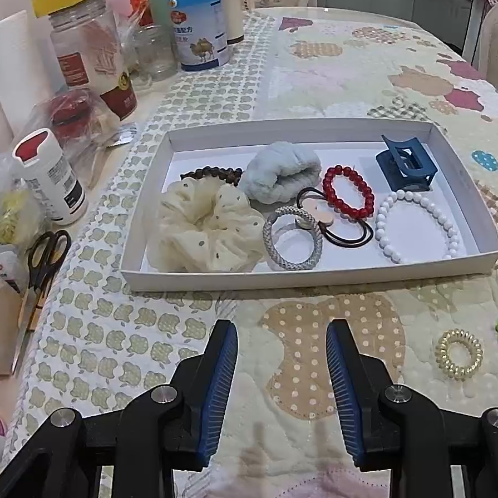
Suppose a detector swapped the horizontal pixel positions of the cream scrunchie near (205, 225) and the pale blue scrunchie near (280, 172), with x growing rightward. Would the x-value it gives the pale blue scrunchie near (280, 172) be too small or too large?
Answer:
too small
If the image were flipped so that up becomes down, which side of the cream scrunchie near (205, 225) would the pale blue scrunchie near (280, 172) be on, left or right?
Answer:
right
